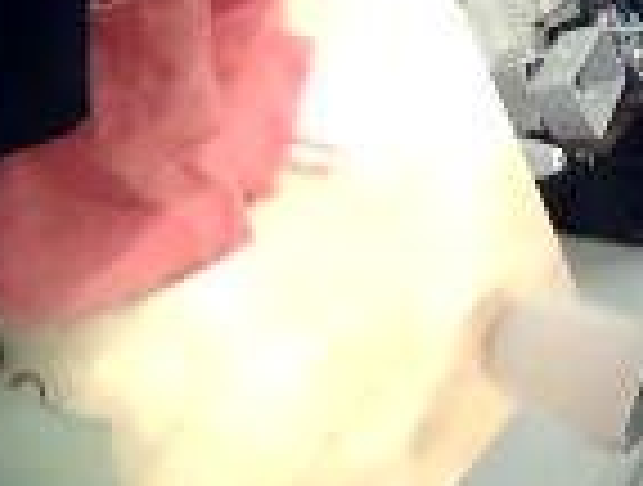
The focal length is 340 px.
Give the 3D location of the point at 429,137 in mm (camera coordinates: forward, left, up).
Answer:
(340, -111, 114)

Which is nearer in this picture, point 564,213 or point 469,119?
point 469,119

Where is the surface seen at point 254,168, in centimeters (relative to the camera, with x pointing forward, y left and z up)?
(27.6, 5.5, 5.6)

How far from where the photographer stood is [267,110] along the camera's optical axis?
0.272 m

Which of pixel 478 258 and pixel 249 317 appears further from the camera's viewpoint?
pixel 478 258

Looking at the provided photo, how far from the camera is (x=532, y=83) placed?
0.985 meters

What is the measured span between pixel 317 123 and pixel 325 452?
13.83 inches

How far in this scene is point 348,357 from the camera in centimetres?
36.2

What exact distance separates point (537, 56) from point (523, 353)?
1235 millimetres

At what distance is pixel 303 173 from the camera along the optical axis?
1.029 ft

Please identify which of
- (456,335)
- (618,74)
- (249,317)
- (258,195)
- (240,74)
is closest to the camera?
(240,74)

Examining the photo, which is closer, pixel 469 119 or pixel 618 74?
pixel 469 119

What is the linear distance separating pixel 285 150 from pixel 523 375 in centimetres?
37.3

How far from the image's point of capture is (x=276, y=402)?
0.348 m

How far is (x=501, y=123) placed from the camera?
36.5 cm

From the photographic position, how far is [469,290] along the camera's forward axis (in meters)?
0.397

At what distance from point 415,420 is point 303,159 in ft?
1.124

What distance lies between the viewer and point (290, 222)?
0.319 metres

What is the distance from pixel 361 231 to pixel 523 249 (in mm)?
251

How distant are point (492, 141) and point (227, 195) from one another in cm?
31.0

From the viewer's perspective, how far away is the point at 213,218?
0.802ft

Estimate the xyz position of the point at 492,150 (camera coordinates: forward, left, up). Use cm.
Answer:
(36.9, -20.5, 11.4)

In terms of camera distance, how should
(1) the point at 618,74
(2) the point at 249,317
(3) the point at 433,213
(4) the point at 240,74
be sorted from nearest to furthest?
1. (4) the point at 240,74
2. (2) the point at 249,317
3. (3) the point at 433,213
4. (1) the point at 618,74
